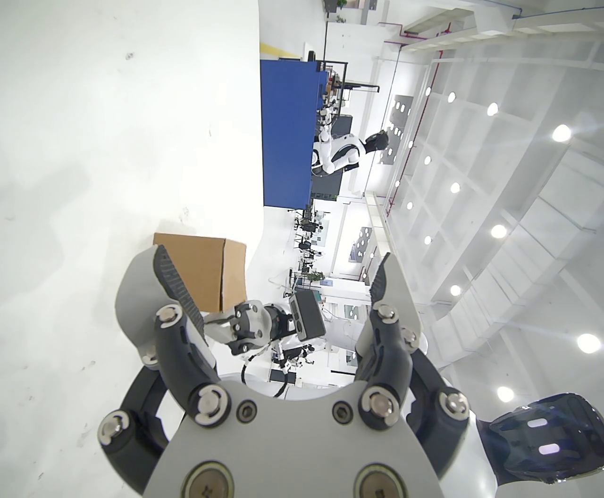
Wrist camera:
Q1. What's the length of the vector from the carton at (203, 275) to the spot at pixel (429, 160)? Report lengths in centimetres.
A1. approx. 806.9 centimetres

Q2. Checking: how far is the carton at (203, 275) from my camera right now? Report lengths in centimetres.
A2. approx. 23.8 centimetres

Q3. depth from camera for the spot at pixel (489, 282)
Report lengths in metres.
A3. approx. 4.775 metres

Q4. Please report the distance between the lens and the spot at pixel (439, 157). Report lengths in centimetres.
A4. approx. 610.5 centimetres

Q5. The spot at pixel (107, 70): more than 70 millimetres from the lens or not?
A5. yes

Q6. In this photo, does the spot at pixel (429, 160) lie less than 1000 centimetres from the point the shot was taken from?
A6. yes

